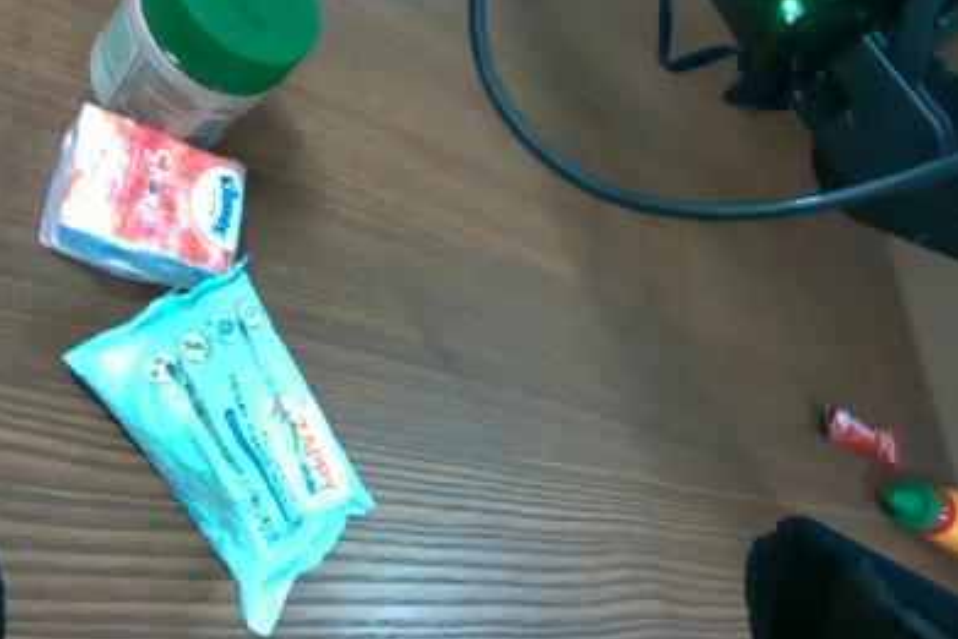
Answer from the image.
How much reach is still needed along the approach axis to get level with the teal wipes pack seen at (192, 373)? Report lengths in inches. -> It's 6.9 in.
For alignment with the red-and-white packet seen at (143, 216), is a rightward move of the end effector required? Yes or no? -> no
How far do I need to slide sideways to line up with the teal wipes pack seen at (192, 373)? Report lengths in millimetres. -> 71 mm to the left, approximately.
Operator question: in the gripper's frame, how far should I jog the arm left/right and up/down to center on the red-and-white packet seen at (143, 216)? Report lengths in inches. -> Move 3.6 in to the left and 1.6 in down.
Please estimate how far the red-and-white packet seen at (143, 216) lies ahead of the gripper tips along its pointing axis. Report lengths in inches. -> 8.3 in along the approach axis.
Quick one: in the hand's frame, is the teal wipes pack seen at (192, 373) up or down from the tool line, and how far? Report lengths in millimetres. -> For the arm to point straight at the teal wipes pack seen at (192, 373), its up/down shift in the gripper frame is 88 mm down.
